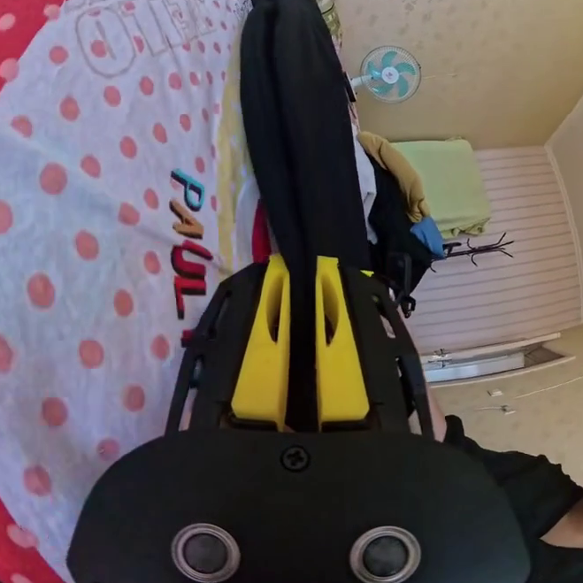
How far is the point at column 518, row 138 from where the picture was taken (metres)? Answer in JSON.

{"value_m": 1.73}

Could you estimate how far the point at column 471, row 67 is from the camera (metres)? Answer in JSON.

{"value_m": 1.08}

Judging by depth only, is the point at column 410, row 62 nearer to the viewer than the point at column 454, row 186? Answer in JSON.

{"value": true}

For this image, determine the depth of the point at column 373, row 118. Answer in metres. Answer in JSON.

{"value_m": 1.81}

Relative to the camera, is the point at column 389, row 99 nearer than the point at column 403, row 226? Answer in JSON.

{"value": false}

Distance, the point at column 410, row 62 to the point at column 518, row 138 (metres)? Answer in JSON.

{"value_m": 2.04}

